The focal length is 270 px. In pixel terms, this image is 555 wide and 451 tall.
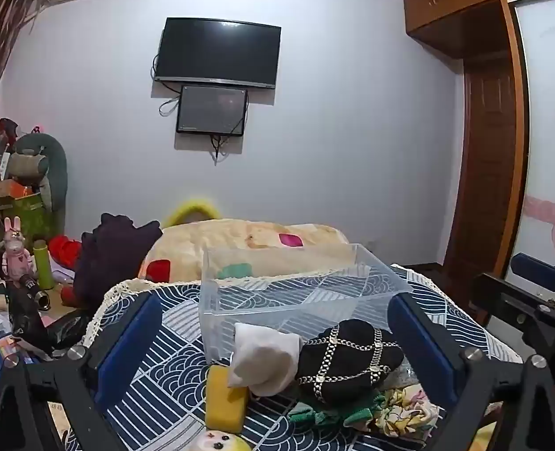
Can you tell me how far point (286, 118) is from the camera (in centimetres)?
162.0

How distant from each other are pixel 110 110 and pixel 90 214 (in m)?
0.669

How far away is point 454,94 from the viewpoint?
74.42 inches

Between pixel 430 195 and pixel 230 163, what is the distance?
1670 millimetres

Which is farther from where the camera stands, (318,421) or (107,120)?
(107,120)

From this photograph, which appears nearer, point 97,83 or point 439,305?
point 439,305

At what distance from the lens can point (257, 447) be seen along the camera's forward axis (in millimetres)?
177

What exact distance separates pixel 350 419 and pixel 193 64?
168.1 centimetres

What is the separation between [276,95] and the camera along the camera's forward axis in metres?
1.567

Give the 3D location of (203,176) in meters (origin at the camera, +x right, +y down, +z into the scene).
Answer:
(-0.451, -0.298, 1.594)

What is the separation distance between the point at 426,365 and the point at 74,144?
1895mm

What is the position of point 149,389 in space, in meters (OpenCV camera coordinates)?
(-0.133, 0.173, 0.225)

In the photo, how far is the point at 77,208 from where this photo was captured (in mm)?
1418

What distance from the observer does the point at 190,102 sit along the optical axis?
4.559 ft

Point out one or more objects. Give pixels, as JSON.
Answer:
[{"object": "clear bin", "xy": [297, 285]}]

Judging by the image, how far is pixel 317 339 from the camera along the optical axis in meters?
0.251

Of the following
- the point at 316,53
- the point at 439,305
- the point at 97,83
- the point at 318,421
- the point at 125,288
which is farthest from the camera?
the point at 316,53

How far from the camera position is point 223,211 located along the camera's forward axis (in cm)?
168.8
